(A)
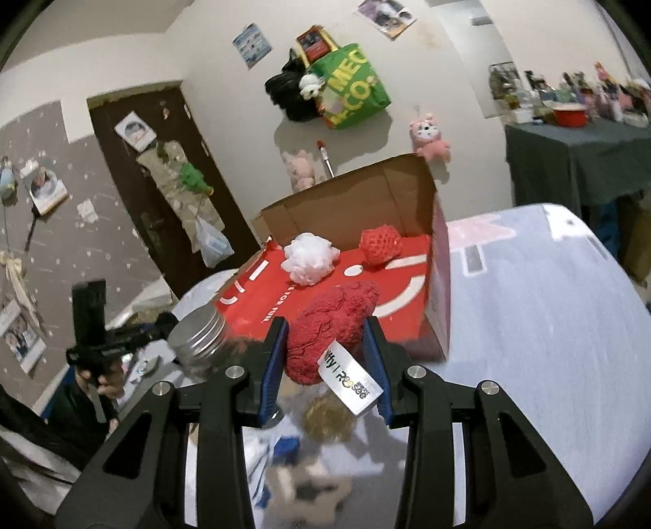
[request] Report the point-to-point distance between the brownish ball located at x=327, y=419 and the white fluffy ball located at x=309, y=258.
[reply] 27.2 centimeters.
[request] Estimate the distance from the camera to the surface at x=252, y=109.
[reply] 136.1 centimeters.
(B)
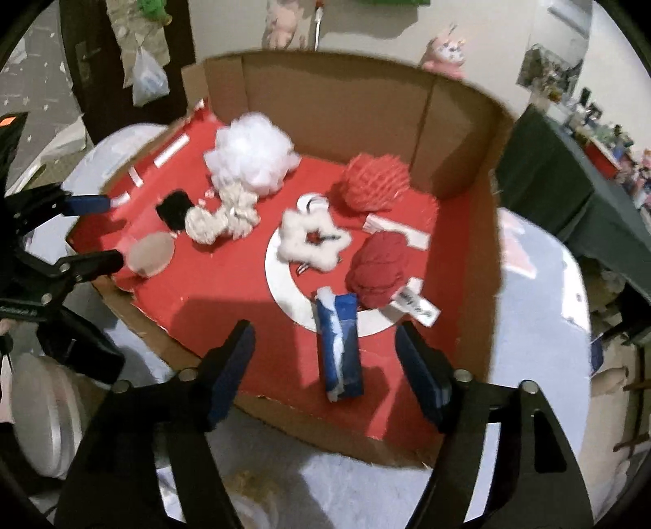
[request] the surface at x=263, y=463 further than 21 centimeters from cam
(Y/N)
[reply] N.
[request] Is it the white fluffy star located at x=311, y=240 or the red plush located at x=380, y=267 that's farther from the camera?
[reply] The white fluffy star.
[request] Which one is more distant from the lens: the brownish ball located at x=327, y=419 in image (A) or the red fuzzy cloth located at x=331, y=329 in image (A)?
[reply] The brownish ball.
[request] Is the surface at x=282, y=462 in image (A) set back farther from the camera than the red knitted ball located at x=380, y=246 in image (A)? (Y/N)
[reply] N.
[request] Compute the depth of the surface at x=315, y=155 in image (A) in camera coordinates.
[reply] 138.9 centimeters.
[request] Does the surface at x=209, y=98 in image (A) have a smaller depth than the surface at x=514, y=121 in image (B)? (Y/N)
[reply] N.
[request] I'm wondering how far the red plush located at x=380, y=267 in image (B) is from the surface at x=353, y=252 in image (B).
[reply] 4.9 centimeters.
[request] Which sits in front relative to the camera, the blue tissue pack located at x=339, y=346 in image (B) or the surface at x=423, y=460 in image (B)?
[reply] The surface at x=423, y=460 in image (B).
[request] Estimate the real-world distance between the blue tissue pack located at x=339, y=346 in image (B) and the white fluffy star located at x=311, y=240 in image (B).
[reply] 9.7 centimeters.
